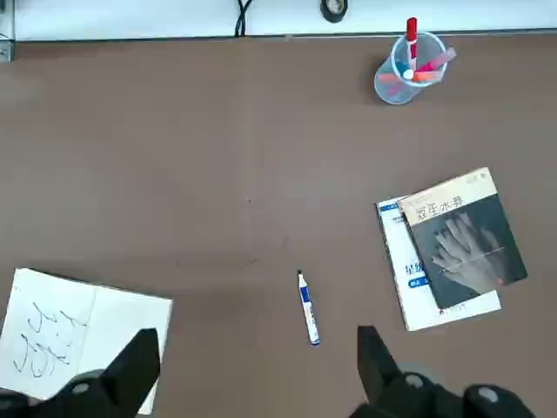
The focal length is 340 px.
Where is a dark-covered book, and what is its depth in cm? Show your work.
Pixel: (463, 239)
Opposite edges: (442, 183), (484, 292)
Apparent span = sqrt((484 - 442)^2 + (292 - 183)^2) = 117 px
Real span ≈ 20.7 cm
Distance from the camera = focal length * real span / apparent span = 340 * 20.7 / 117 = 60.2 cm
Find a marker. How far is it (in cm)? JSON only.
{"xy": [302, 286], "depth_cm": 60.2}
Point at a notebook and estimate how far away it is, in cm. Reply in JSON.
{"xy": [66, 326], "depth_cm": 59.3}
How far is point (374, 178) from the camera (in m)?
0.618
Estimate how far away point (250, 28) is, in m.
0.624
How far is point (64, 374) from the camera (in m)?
0.592
